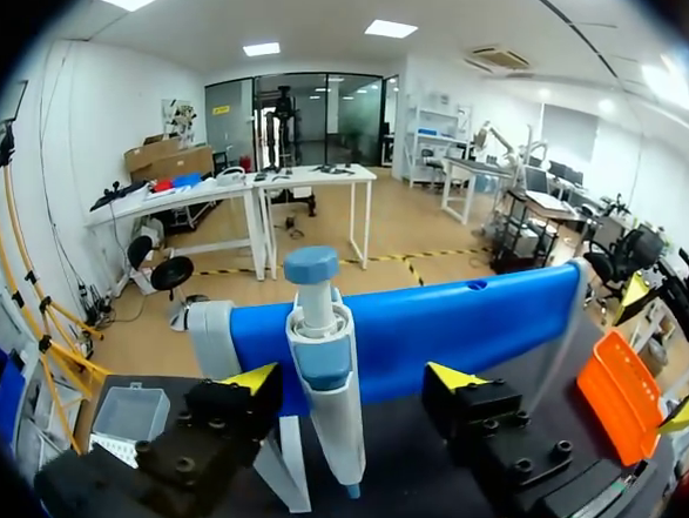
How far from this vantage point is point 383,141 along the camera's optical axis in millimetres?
5361

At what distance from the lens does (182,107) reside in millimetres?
3029

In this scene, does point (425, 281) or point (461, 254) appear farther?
point (461, 254)

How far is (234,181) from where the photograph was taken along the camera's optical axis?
1.427 m

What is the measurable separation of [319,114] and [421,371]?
5.742m

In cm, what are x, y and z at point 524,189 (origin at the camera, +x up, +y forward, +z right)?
(61.0, 164.1, 149.8)

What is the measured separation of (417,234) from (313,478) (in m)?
2.552

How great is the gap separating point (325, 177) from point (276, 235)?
3.826ft

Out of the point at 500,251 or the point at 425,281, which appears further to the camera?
the point at 500,251

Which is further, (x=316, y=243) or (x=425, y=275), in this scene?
(x=316, y=243)

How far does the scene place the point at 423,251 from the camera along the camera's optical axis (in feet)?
7.347

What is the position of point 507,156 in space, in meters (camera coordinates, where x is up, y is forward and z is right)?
(1.107, 2.051, 1.696)

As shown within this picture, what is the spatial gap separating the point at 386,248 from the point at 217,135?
4779 millimetres

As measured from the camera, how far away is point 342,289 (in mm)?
1761

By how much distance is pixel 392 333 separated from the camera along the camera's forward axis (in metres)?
0.118

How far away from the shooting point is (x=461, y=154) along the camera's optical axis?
4166mm

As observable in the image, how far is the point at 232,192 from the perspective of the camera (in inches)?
55.42
